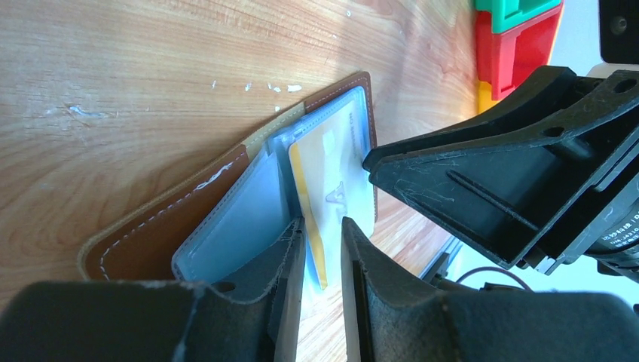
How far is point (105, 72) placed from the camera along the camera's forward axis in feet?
0.26

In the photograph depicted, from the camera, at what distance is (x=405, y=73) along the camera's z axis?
0.24 metres

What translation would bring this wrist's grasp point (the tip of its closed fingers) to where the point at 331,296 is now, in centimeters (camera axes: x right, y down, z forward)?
(0.5, 5.7, 6.7)

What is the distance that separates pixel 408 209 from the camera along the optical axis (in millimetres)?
323

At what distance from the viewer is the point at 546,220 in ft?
0.48

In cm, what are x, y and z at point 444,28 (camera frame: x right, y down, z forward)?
(10.6, -14.0, 28.9)

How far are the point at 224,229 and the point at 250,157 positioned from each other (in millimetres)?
28

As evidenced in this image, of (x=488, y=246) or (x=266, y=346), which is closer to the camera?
(x=266, y=346)

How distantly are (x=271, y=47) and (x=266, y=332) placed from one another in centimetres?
10.4

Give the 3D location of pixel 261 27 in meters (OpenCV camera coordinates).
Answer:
(-0.023, -0.056, 0.116)

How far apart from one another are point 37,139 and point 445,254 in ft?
1.80

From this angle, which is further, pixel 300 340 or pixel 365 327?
pixel 300 340

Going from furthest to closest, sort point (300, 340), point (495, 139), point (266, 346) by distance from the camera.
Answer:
1. point (300, 340)
2. point (495, 139)
3. point (266, 346)

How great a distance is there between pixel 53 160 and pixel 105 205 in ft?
0.06

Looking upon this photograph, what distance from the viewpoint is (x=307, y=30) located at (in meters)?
0.14

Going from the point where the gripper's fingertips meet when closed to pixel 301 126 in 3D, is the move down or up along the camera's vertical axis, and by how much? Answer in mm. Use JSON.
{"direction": "up", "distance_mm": 41}

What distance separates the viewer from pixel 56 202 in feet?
0.25

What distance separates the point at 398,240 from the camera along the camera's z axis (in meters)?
0.32

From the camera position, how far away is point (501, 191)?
155mm

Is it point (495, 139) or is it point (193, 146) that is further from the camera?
point (495, 139)

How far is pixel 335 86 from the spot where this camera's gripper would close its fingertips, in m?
0.07

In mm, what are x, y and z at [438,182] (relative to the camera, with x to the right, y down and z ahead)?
(53, -1, 153)

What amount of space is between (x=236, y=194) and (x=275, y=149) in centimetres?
2.3

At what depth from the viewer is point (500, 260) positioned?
0.15 m

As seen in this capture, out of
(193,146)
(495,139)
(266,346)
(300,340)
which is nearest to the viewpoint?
(266,346)

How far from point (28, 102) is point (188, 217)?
4.9 centimetres

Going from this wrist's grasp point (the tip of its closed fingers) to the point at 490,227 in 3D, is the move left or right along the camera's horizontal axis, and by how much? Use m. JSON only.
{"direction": "right", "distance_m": 0.084}
